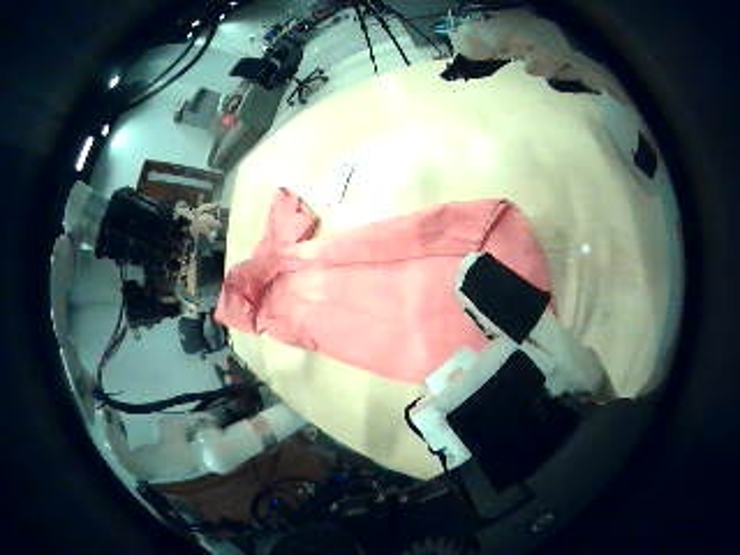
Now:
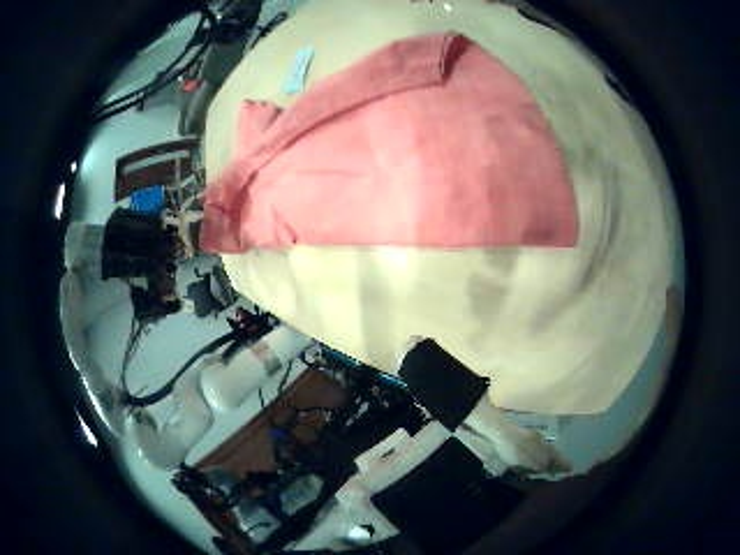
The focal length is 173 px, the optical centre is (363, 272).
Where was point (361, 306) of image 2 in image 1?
[369, 418]
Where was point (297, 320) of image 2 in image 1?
[299, 408]
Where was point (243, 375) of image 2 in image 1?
[240, 447]
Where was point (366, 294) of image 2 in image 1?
[375, 411]
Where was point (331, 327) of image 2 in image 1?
[335, 425]
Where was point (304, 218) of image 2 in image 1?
[327, 340]
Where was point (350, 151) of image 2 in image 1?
[380, 299]
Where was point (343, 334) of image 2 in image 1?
[346, 433]
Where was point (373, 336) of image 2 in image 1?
[376, 441]
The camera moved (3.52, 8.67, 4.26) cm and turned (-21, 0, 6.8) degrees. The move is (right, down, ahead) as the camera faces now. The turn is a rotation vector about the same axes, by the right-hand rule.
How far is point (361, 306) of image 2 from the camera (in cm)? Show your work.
Same point in image 1: (369, 418)
Lens distortion: too large to triangulate
Depth by eye ~ 25.7 cm
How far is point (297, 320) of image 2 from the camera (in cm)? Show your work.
Same point in image 1: (299, 408)
Lens distortion: too large to triangulate
Depth by eye ~ 39.2 cm
